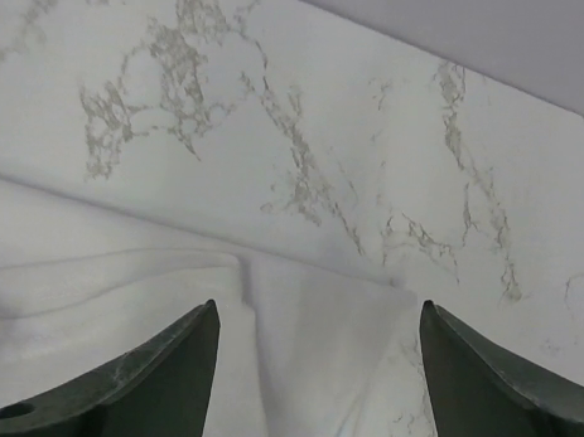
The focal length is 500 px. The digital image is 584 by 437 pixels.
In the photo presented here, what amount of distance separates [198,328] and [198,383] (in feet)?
0.046

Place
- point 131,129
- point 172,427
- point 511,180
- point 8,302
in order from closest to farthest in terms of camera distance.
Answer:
point 172,427
point 8,302
point 131,129
point 511,180

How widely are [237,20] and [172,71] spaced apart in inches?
1.89

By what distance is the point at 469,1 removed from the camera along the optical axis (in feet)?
0.846

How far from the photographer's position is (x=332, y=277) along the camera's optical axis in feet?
0.864

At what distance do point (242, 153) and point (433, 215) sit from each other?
0.113 m

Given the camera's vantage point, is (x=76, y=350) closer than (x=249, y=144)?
Yes

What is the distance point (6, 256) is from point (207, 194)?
0.322 feet

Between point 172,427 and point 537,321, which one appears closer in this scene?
point 172,427

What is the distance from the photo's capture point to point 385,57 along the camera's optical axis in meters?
0.295

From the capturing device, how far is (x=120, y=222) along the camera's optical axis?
0.825ft

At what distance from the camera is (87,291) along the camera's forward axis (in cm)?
24.2

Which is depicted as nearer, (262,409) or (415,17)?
(262,409)

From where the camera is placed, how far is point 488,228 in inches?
11.22

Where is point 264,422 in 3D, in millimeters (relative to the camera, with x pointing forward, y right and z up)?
(242, -14, -102)

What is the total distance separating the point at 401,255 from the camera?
0.894 ft

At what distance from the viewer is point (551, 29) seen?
0.257 m

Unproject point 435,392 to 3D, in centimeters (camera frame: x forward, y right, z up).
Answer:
(12.6, 3.8, -4.6)

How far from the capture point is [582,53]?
265 millimetres

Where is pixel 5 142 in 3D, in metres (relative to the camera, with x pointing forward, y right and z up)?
(0.250, -0.139, 0.036)

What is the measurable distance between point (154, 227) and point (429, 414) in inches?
6.93

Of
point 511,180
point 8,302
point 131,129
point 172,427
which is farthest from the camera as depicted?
point 511,180
